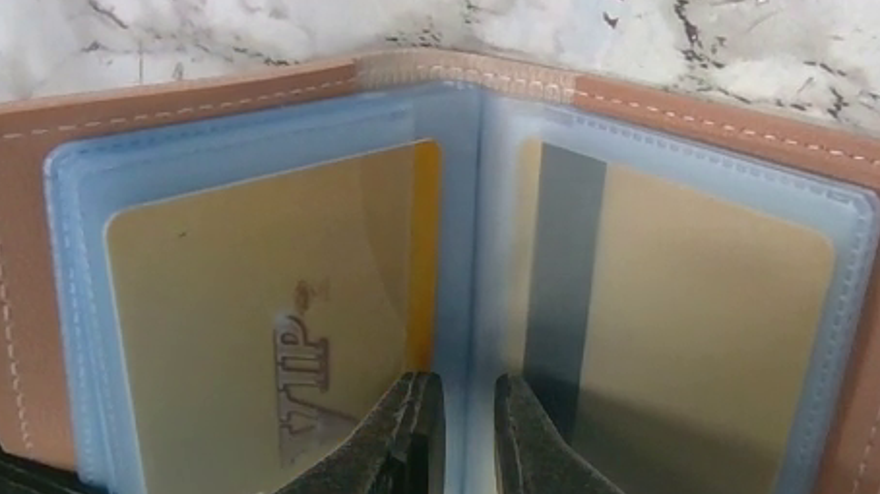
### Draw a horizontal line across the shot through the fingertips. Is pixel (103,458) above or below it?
below

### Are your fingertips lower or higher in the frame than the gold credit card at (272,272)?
lower

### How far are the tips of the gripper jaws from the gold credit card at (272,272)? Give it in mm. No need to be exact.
43 millimeters

